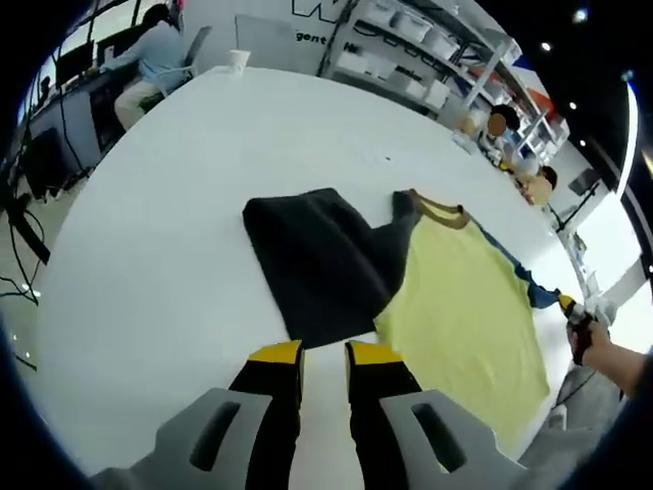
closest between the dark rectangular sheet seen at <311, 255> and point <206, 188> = dark rectangular sheet seen at <311, 255>
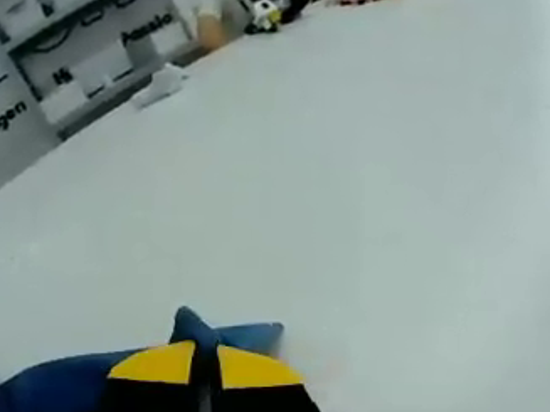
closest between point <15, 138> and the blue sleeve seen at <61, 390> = blue sleeve seen at <61, 390>
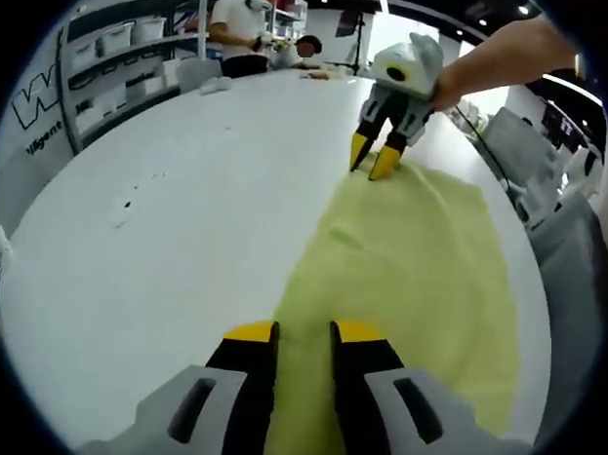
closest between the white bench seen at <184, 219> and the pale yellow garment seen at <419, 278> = pale yellow garment
